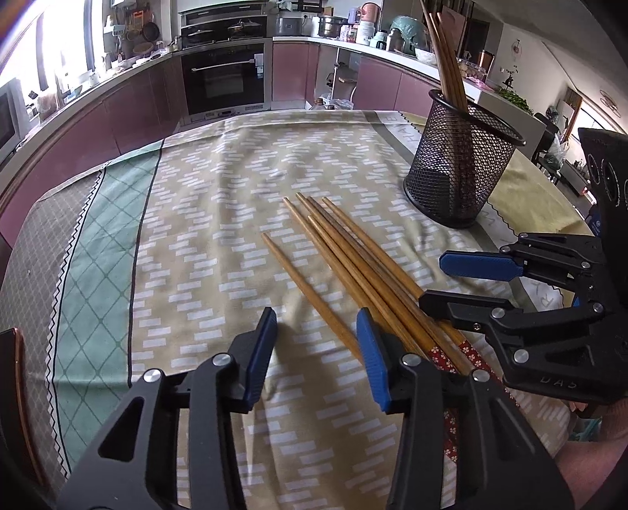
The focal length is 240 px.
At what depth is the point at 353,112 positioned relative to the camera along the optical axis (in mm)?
297

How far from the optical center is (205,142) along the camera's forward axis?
0.772ft

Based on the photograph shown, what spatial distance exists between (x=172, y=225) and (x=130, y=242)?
0.129 ft

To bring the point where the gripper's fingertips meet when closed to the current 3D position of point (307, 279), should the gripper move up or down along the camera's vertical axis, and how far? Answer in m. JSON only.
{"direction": "up", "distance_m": 0.019}

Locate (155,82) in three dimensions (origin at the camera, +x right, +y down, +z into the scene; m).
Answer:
(-1.152, -1.224, 1.104)

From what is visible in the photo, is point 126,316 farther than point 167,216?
No

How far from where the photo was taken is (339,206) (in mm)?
188

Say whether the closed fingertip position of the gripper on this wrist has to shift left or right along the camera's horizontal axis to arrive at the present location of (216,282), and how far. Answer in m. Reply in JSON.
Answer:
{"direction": "left", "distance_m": 0.061}

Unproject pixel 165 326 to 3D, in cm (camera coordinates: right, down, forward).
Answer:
(-8.7, 4.3, 11.6)

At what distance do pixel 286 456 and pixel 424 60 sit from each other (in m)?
1.276

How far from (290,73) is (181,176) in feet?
7.578

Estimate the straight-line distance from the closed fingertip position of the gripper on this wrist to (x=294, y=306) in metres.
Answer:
0.013

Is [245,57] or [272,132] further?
[245,57]

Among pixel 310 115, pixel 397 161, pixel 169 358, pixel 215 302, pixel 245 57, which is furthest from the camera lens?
pixel 245 57

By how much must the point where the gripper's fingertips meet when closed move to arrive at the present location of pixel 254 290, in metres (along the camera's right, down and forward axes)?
(-0.036, -0.013, 0.007)

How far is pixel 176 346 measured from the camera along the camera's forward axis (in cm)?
11.0

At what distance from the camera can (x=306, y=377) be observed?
11.0 centimetres

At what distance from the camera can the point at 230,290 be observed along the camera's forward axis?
0.136 metres

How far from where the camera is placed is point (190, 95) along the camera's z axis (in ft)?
5.457

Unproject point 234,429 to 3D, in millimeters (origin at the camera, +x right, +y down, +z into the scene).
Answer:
(-39, 85, 88)

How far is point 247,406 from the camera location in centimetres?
6.2

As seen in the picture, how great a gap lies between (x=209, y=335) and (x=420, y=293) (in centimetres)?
12.7

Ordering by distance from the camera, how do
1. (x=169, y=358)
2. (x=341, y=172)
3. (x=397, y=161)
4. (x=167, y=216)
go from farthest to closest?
(x=397, y=161), (x=341, y=172), (x=167, y=216), (x=169, y=358)

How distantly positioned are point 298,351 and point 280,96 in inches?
98.46

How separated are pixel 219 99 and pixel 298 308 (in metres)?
2.433

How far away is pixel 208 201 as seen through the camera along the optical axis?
179 mm

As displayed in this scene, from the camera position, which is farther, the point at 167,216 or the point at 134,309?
the point at 167,216
